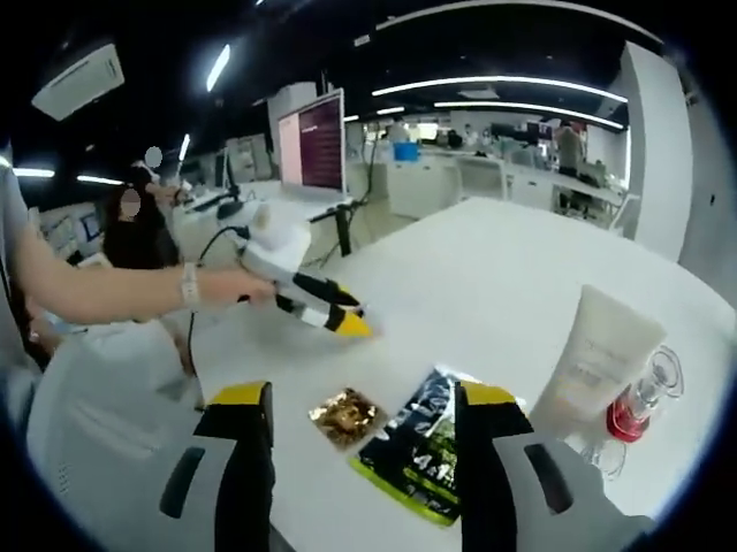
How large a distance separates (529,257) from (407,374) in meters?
0.434

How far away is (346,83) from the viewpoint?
3895 millimetres

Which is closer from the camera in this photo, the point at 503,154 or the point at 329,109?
the point at 329,109

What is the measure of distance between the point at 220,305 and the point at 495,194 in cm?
193.8

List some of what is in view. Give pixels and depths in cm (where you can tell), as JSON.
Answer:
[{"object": "monitor", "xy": [313, 145], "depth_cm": 51.6}, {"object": "white tube", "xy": [592, 362]}, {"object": "gold sachet", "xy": [343, 418], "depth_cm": 23.2}]

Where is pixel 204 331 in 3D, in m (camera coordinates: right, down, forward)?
(-0.296, 0.100, 0.376)

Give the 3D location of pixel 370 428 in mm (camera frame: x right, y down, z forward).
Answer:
(6, 155, 218)

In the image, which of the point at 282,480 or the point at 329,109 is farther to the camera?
the point at 329,109

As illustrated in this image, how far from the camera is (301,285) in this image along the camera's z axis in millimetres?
318

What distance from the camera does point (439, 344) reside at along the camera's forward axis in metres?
0.310

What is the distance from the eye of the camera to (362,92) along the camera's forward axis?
4222 millimetres

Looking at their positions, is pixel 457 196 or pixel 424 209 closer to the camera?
pixel 457 196

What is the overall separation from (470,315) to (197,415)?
406mm

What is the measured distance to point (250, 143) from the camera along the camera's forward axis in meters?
4.327

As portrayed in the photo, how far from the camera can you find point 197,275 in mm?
231

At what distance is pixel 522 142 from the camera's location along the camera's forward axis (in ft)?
11.581

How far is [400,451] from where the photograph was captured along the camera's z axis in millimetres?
189

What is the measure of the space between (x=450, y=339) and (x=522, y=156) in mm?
4301
